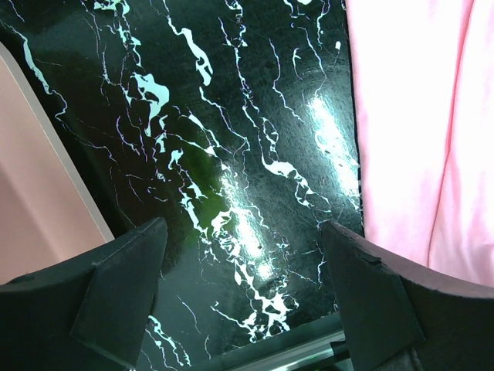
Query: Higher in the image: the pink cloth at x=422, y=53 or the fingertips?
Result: The pink cloth at x=422, y=53.
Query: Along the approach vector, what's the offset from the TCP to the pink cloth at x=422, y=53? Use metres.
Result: 0.178 metres.
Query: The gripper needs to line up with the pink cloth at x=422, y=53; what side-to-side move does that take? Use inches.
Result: 6.1 inches right.
